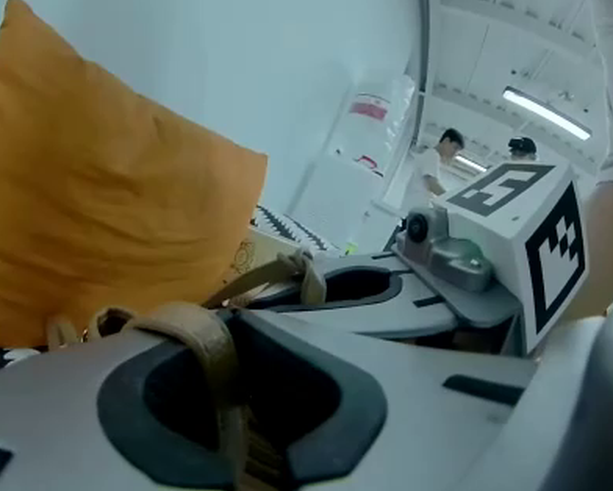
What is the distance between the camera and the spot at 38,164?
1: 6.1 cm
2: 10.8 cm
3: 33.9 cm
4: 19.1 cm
2
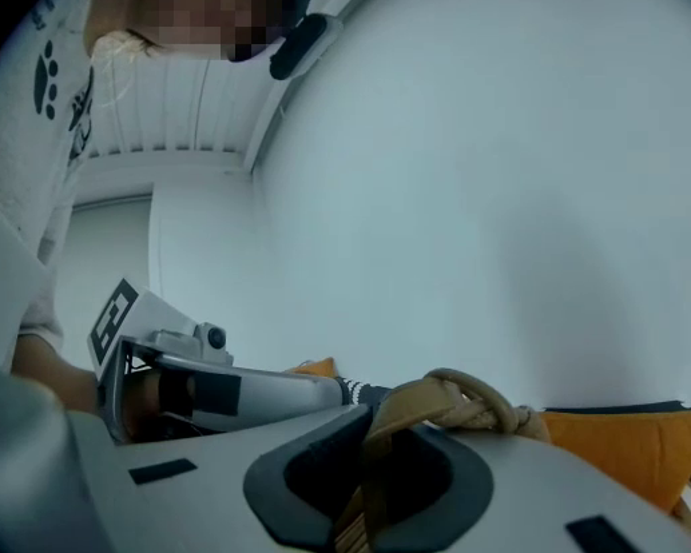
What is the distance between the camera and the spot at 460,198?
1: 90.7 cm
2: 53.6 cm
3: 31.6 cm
2
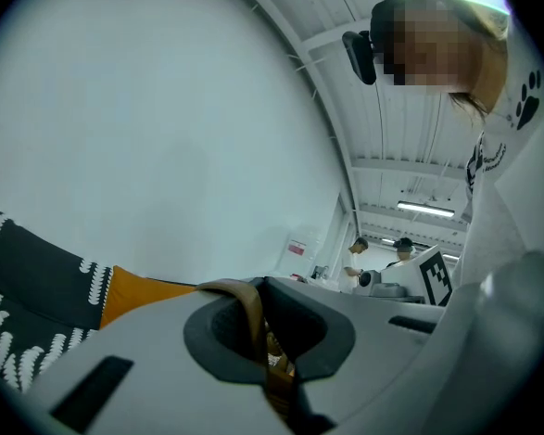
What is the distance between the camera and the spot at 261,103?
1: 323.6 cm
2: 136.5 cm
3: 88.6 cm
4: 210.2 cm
3
